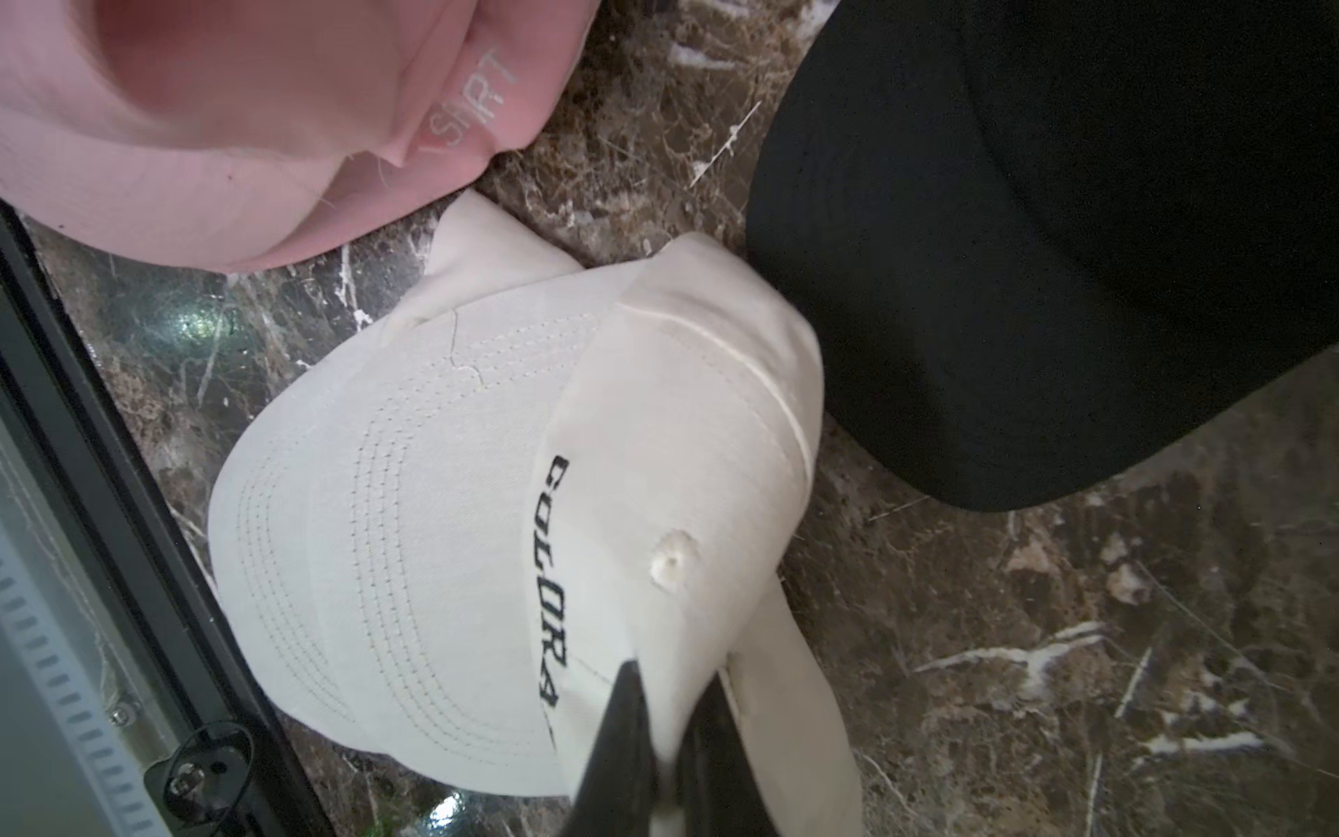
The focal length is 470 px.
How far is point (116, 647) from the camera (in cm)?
24.4
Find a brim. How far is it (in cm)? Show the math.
Pixel: (1006, 381)
Endpoints: (780, 106), (1156, 450)
Span in the image = √((1156 - 780)² + (450 - 106)²) = 510 px
Actual span ≈ 16.9 cm
Depth = focal length · actual span / span in the image = 470 · 16.9 / 510 = 15.6 cm
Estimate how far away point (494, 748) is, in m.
0.171
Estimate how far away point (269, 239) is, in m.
0.168
